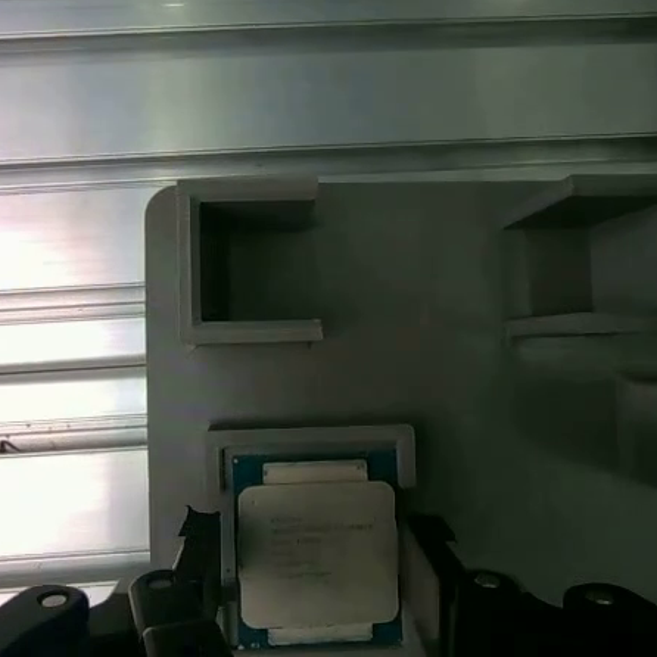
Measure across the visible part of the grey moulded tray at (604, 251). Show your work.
Physical size ≈ 3.8 cm
Opposite edges: (601, 176), (608, 333)
Apparent size = √((608 - 601)² + (333 - 176)²) = 157 px
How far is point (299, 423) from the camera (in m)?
0.171
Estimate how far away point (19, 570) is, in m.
0.175
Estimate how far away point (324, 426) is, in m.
0.172
